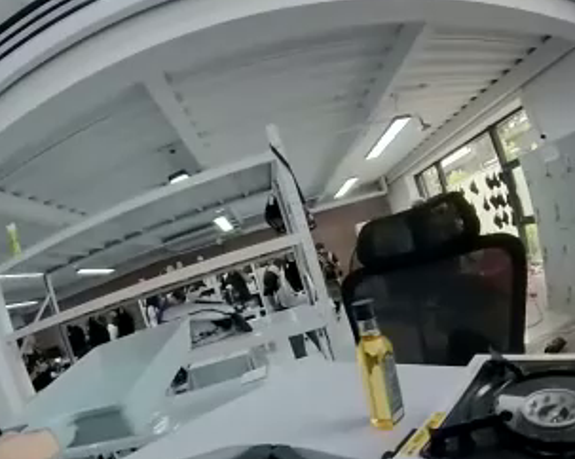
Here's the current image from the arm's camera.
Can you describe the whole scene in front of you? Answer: I'm looking at a white work surface in a large indoor space, with a bottle of yellow liquid and a black burner on it. Behind it are a black office chair and a white metal frame, with a cluttered area further back. Ceiling lights are on overhead, and there are large windows on the right.
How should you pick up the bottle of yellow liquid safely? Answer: I should grip it firmly but gently around the body and keep it upright so it doesn't slip or spill.
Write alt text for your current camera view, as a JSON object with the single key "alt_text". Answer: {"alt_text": "A tilted view of a white tabletop with a bottle of yellow liquid beside a black stove, with a black mesh-backed chair and a white metal frame behind."}
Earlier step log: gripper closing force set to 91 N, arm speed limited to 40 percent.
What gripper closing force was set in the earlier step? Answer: The gripper closing force was set to 91 N.
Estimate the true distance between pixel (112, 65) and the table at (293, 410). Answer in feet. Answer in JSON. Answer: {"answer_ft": 5.8}
